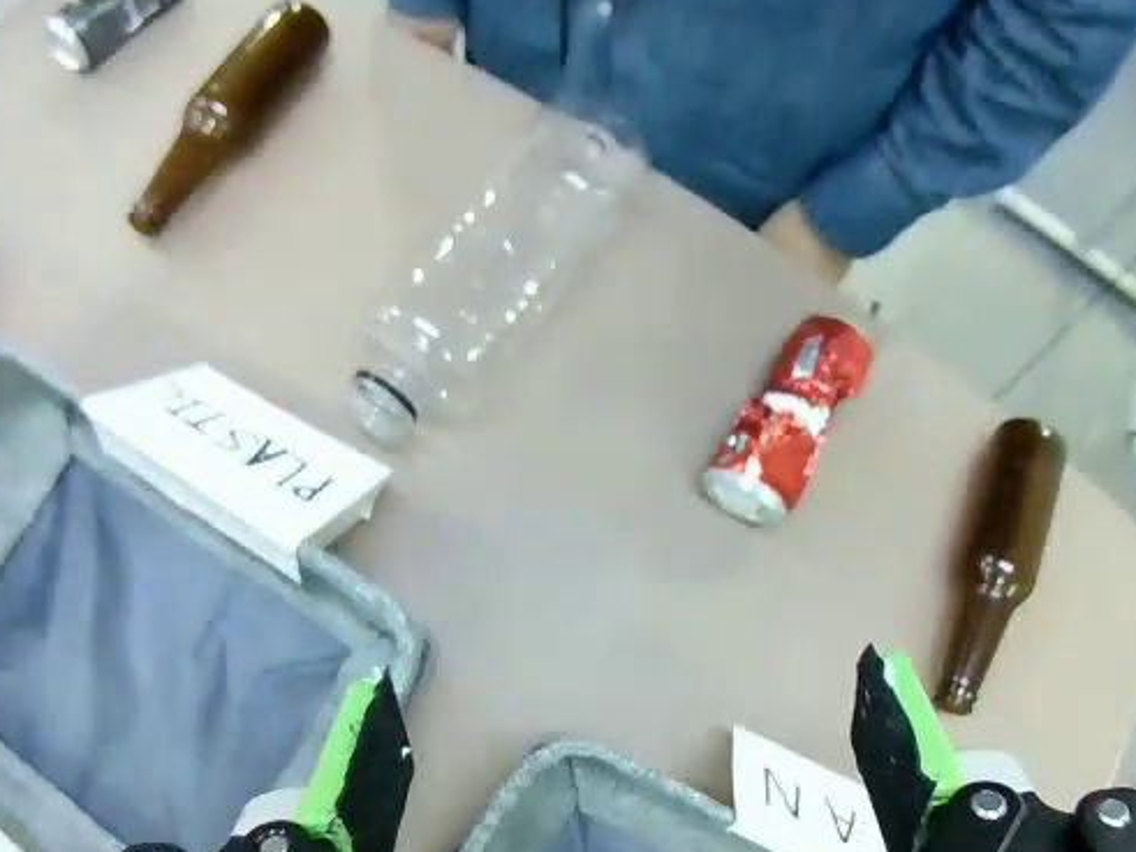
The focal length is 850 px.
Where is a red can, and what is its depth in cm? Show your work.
Position in the image: (787, 417)
Edges: (731, 517), (852, 325)
Apparent size = √((852 - 731)² + (517 - 325)²) = 227 px
Real size ≈ 13.4 cm
Depth = focal length · real size / apparent size = 850 · 13.4 / 227 = 50.2 cm
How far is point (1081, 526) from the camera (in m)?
0.53
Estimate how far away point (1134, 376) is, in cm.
160.0
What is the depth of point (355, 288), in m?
0.49
